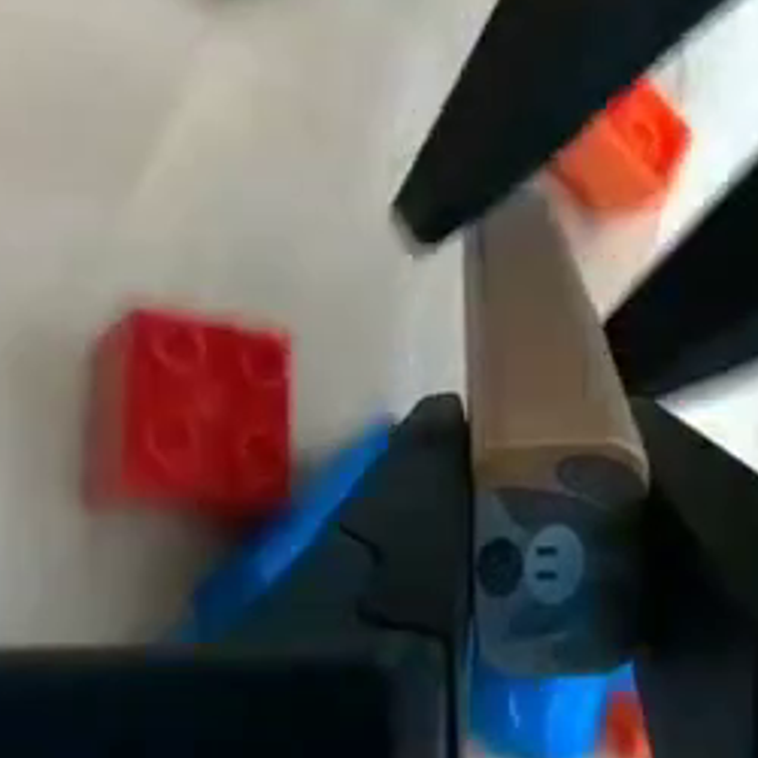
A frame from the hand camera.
To make the red brick at pixel [189, 416]'s bounding box enclose the tan bar as well, do you extend it on the right or left side? Right.
Which way should a wrist camera swing, right or left, to re-center its view from the tan bar to the red brick at pixel [189, 416]? Left.
Suppose you skip the tan bar except when it is farther from the camera than the red brick at pixel [189, 416]. Do you skip the tan bar? Yes.
